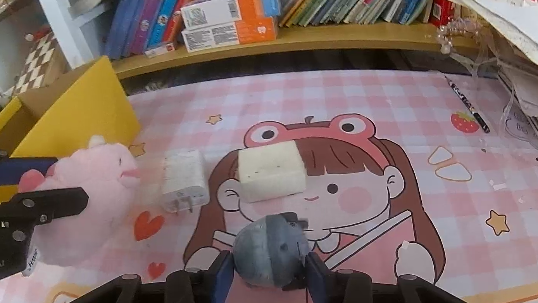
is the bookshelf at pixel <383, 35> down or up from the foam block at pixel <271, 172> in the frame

up

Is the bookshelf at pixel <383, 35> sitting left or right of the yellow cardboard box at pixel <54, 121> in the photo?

right

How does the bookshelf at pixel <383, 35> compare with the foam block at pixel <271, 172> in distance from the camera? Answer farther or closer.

farther

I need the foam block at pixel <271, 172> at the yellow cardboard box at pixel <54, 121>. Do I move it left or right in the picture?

left

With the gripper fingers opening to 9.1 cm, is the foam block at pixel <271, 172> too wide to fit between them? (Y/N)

N

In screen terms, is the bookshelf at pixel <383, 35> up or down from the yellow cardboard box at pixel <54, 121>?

up

